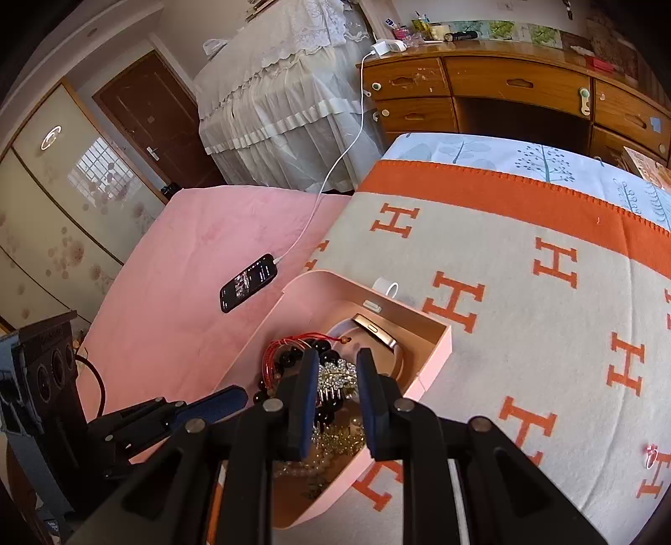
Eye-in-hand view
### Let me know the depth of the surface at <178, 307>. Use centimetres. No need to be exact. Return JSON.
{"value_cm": 64}

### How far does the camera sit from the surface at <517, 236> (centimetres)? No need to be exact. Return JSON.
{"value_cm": 19}

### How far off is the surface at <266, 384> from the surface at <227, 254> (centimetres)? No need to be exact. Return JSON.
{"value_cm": 53}

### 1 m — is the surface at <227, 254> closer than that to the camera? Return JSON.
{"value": true}

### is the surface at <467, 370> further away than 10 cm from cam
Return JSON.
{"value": true}

